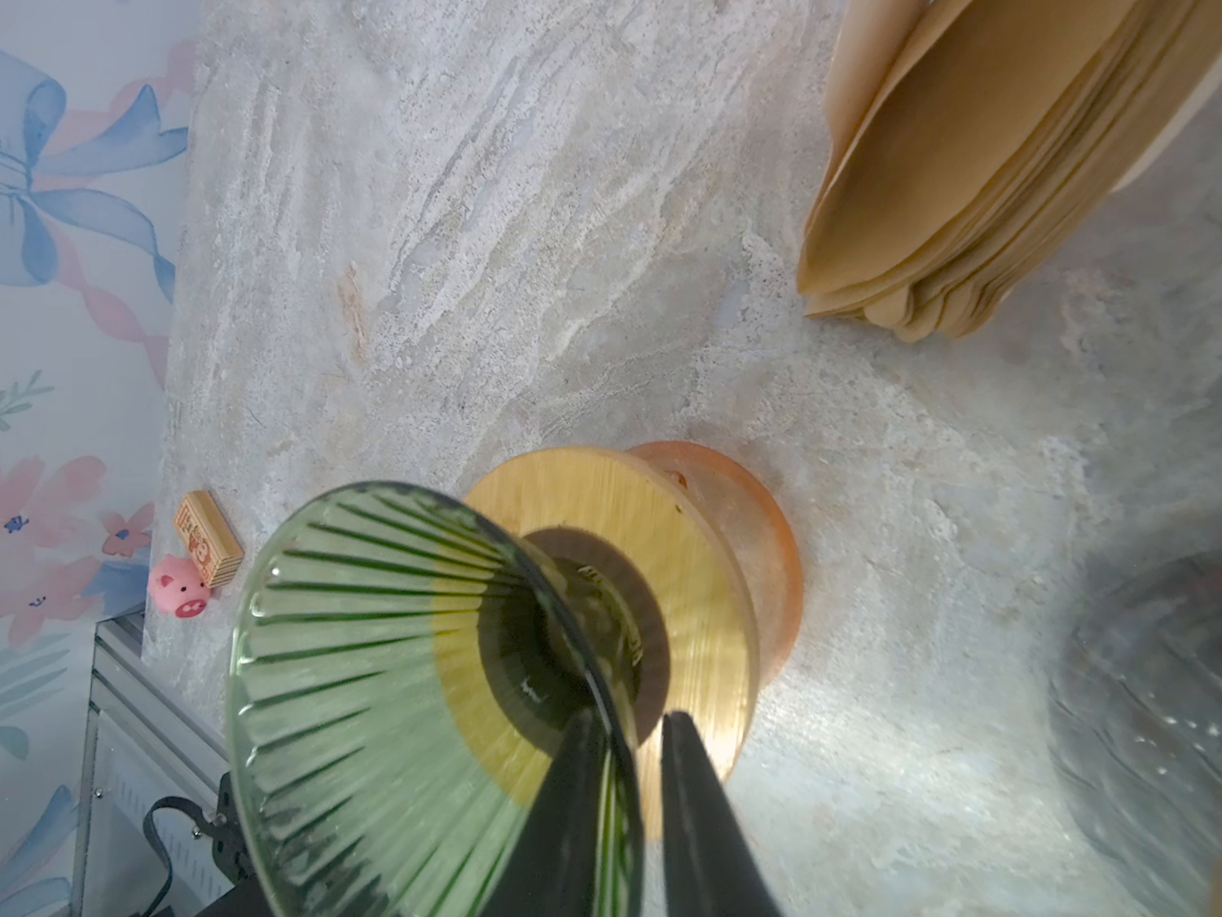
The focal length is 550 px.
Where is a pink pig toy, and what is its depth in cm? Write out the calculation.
Location: (179, 594)
Endpoints: (162, 559), (192, 617)
Size in the image = √((192 - 162)² + (617 - 559)²) = 65 px
Actual size ≈ 4.5 cm
Depth = focal length · actual size / size in the image = 550 · 4.5 / 65 = 38.1 cm
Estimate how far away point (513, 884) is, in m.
0.059
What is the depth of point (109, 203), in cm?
42.8
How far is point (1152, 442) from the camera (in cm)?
17.1
